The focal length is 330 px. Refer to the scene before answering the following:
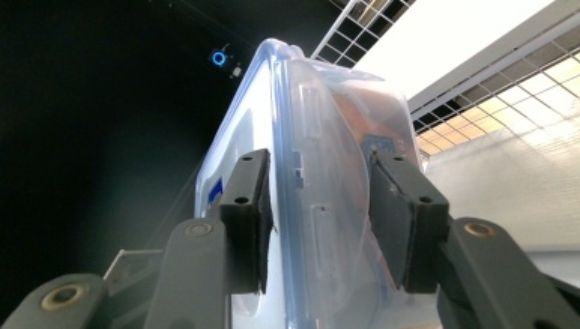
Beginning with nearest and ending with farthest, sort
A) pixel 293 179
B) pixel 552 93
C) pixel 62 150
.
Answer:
pixel 293 179, pixel 552 93, pixel 62 150

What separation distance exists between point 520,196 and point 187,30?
62.35 inches

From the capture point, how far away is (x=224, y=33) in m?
1.519

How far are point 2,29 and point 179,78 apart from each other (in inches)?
25.61

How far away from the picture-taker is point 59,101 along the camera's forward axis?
49.34 inches

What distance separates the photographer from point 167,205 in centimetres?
129.4

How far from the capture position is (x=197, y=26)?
1.530m

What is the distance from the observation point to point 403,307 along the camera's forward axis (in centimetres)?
10.4

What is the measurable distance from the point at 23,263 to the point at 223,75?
1058 mm

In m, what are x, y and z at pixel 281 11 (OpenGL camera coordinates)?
(-0.035, 0.650, -1.367)

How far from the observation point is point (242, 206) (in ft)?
0.252

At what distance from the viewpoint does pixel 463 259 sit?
63mm

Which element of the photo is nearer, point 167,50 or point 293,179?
point 293,179

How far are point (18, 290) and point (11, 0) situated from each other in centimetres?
108.6

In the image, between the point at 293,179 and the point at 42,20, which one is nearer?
the point at 293,179

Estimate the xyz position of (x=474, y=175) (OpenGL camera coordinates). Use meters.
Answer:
(0.219, -0.012, -0.385)

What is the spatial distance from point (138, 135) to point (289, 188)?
140.1cm

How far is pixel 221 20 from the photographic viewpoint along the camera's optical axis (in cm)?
149.2

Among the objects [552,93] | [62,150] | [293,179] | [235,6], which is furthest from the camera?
[235,6]

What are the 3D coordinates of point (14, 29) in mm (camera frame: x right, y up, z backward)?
(-1060, 520, -1244)

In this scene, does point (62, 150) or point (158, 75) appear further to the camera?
point (158, 75)

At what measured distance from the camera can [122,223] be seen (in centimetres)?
121.0

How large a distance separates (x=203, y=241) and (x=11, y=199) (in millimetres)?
1381
